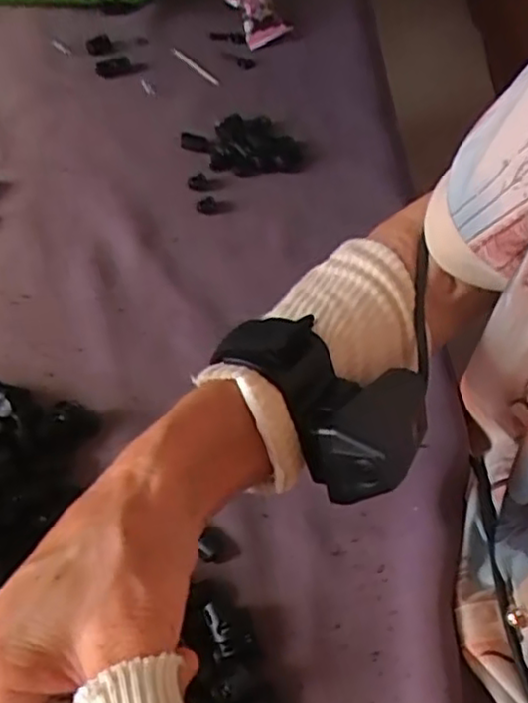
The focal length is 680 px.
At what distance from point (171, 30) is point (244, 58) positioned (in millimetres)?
70

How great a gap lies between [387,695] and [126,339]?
258mm

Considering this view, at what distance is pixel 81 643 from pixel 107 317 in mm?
284

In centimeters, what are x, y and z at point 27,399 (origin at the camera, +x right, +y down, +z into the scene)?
(-13.7, 2.8, 39.8)

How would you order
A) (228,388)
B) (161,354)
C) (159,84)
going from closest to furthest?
(228,388) → (161,354) → (159,84)

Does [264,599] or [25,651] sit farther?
[264,599]

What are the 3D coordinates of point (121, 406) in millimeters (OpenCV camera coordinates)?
(-85, 33, 409)

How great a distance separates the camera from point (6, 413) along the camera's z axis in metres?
0.381

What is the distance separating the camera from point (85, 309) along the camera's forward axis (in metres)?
0.449

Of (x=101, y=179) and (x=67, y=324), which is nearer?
(x=67, y=324)

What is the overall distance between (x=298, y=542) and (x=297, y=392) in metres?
0.120

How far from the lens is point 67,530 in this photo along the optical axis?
8.36 inches

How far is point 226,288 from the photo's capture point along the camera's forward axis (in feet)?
1.621

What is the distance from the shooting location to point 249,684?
1.014 ft

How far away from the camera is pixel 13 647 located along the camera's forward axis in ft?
0.614

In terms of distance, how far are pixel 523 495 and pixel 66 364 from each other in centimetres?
27.5

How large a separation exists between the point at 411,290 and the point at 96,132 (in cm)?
32.3

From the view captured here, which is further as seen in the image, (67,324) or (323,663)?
(67,324)

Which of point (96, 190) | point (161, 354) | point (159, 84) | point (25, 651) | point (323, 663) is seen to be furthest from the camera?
point (159, 84)

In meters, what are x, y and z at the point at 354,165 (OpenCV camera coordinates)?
(0.075, -0.151, 0.569)

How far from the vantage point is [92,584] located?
19.5cm

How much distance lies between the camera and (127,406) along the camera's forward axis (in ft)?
1.346

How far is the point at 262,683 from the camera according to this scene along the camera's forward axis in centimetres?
31.3
